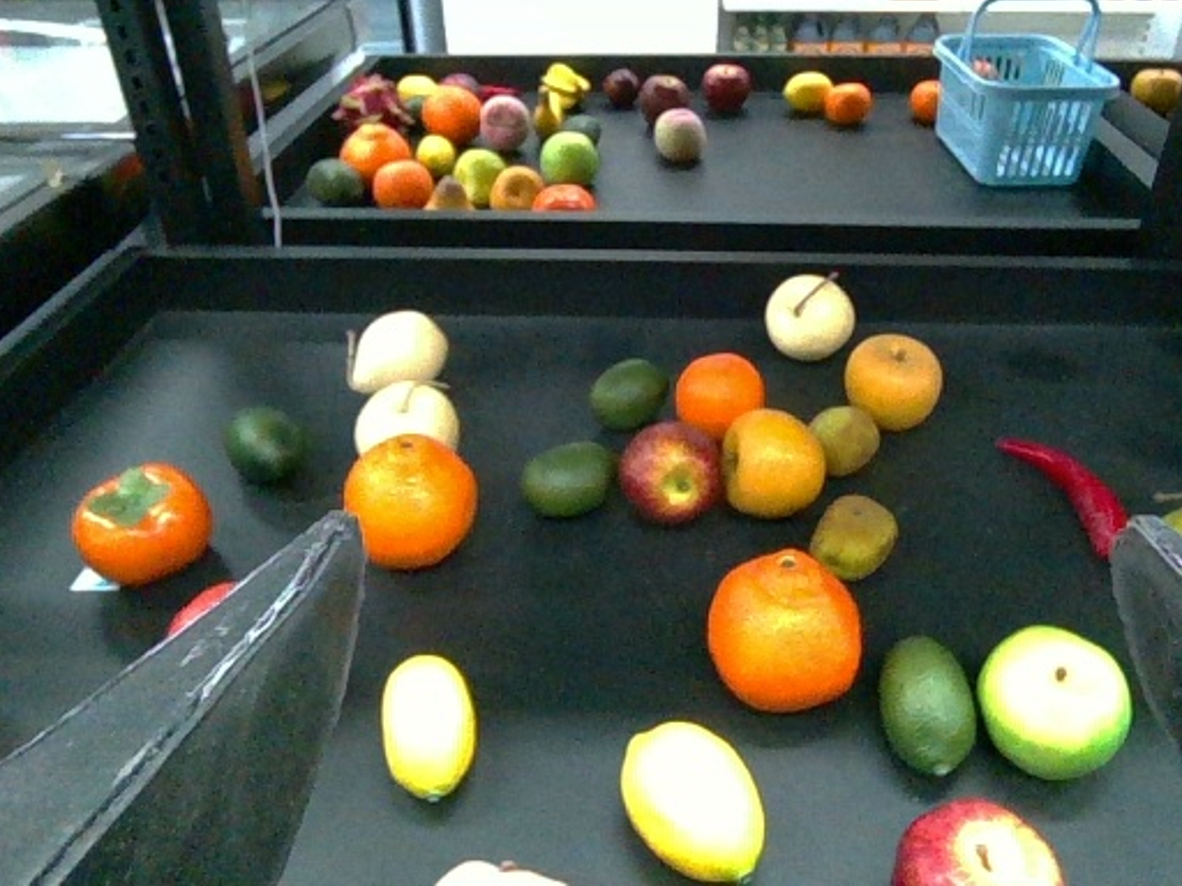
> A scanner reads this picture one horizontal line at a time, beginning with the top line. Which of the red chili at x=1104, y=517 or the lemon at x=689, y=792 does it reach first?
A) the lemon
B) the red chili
B) the red chili
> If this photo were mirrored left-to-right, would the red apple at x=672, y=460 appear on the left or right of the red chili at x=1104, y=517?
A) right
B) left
A) right
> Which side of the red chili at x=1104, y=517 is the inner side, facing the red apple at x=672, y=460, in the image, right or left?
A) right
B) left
B) left
